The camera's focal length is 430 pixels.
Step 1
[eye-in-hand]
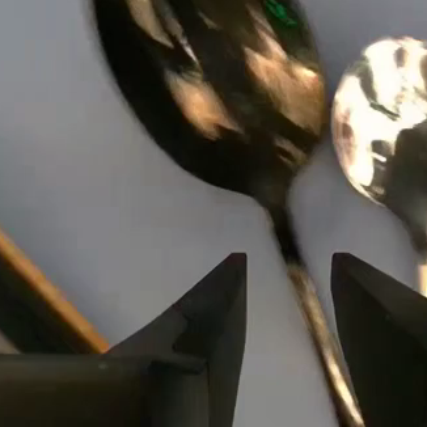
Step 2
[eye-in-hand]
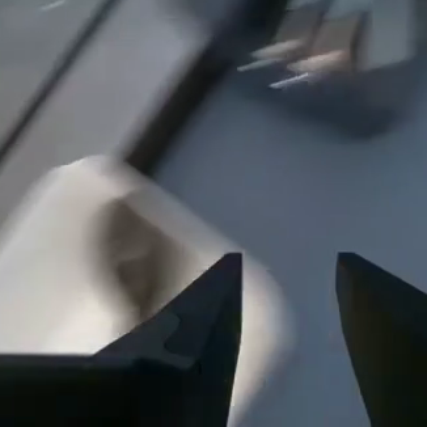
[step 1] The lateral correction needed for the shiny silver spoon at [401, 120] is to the right.
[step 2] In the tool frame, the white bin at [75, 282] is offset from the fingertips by 86 mm to the left, 43 mm down and 64 mm forward.
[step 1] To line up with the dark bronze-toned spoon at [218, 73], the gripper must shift left.
